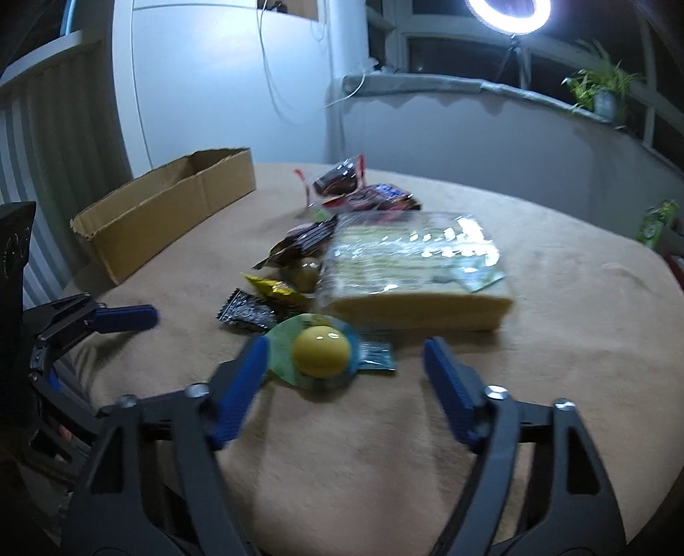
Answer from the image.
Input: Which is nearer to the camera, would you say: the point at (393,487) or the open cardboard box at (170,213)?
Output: the point at (393,487)
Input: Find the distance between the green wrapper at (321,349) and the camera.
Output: ~0.121 metres
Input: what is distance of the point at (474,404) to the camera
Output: ~0.066 metres
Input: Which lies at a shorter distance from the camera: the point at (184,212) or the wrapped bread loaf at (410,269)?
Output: the wrapped bread loaf at (410,269)
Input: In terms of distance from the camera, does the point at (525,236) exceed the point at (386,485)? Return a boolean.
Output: true
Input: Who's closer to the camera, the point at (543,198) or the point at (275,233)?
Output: the point at (275,233)
